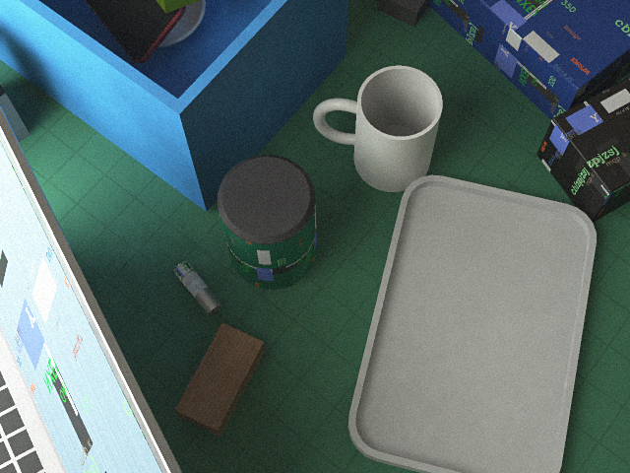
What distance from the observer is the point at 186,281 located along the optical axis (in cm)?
79.7

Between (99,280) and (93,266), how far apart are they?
0.047 ft

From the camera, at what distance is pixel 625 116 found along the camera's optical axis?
0.791m

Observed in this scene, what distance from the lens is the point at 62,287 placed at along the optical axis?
630mm

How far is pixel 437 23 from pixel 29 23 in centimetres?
37.6

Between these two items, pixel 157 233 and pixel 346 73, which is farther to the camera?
pixel 346 73

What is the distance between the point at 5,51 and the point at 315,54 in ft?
0.920

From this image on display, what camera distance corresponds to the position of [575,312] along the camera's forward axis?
0.794 m

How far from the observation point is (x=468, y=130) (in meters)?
0.863

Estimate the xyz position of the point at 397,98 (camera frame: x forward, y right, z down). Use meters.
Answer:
(0.818, 0.070, -0.118)

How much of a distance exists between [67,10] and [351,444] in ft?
1.599

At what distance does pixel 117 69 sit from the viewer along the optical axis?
2.270 feet

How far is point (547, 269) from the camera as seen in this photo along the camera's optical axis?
808 millimetres

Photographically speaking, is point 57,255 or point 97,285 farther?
point 97,285

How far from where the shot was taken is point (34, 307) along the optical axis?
69.0 cm

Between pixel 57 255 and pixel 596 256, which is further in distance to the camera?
pixel 596 256

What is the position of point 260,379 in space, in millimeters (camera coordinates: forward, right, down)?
(778, -44, 116)
